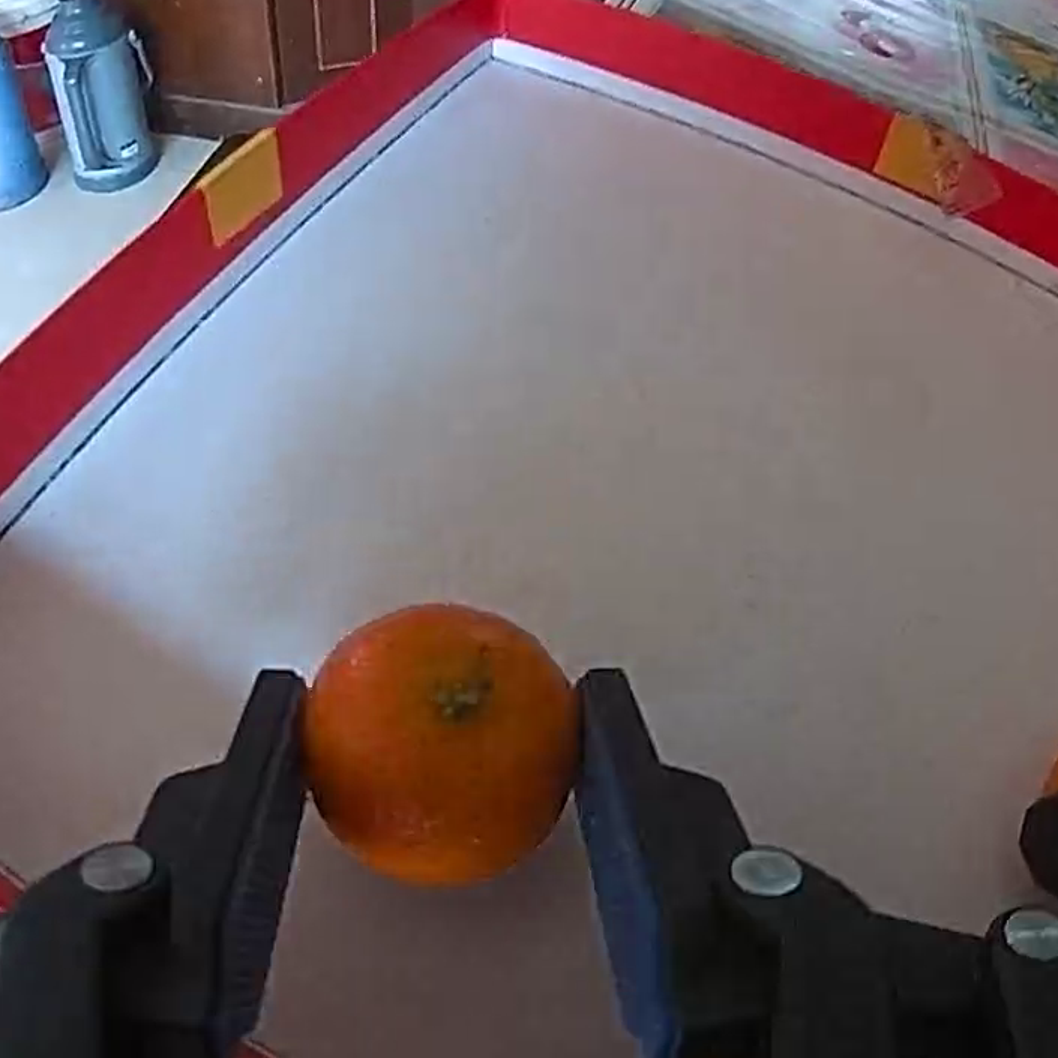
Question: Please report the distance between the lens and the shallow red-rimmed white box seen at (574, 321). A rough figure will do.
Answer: Maybe 19 centimetres.

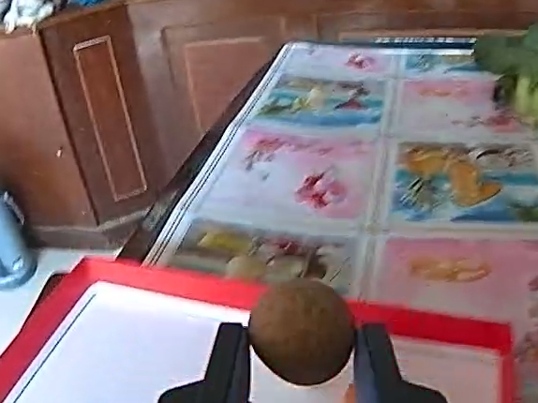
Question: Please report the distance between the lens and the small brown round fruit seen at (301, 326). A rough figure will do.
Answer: Maybe 11 centimetres.

